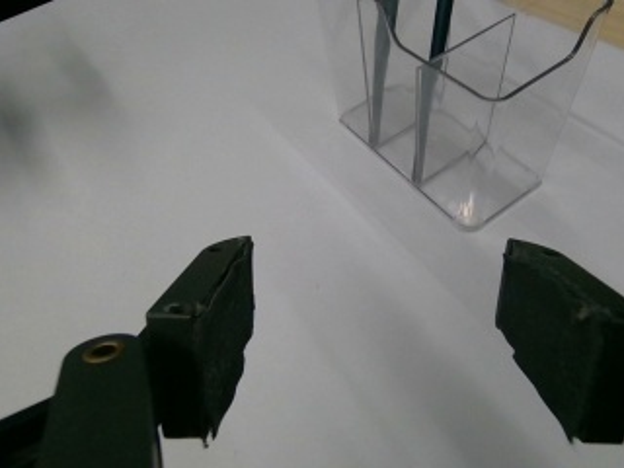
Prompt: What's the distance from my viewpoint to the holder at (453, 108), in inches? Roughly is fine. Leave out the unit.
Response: 7

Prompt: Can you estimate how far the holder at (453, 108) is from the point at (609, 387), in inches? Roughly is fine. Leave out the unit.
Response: 5

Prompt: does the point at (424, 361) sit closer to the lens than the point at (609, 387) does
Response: Nope

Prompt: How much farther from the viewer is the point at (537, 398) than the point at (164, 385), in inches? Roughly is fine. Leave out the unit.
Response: 4

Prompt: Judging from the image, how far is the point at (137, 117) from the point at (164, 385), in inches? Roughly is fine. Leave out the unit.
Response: 12

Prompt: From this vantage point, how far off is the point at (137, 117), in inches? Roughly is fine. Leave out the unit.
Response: 13

